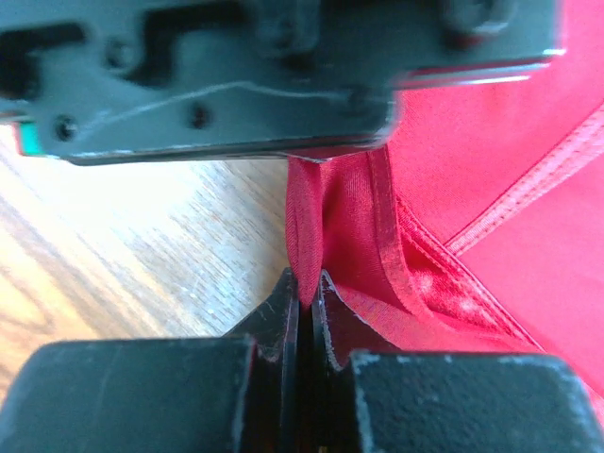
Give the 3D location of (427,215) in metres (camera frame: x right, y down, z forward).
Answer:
(0.047, -0.007, 0.149)

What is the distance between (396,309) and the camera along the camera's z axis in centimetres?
15.3

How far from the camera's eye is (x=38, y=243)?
0.155 metres

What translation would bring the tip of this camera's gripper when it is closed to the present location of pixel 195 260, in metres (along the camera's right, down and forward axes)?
(-0.046, -0.006, 0.005)

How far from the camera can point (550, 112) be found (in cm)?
14.3

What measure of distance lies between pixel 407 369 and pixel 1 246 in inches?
7.31

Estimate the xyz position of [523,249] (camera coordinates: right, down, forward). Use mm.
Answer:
(88, 7, 152)

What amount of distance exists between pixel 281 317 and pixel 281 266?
0.060m

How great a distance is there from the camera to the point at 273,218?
0.152 metres

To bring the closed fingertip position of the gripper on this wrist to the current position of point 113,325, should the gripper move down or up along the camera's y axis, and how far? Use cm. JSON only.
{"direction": "down", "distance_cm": 2.2}

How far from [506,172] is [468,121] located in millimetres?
26

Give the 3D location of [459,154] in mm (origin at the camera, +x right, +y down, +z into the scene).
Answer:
(59, -31, 145)

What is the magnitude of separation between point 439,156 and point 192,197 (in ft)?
0.328

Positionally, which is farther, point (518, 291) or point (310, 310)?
point (518, 291)

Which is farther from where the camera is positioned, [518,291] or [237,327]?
[518,291]

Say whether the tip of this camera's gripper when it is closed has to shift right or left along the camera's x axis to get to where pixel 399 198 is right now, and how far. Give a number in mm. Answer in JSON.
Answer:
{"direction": "right", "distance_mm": 37}

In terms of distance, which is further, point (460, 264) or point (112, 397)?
point (460, 264)

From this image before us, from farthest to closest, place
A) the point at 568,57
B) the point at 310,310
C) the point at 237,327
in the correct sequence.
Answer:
1. the point at 568,57
2. the point at 310,310
3. the point at 237,327

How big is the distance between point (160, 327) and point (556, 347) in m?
0.169

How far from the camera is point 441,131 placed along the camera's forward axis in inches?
5.65

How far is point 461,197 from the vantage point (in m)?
0.148

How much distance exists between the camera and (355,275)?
0.495 feet

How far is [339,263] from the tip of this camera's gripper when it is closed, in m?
0.014

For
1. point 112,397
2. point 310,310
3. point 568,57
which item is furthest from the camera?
point 568,57

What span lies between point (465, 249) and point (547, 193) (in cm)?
3.9

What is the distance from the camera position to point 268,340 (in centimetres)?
7.9

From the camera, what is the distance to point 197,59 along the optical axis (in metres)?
0.045
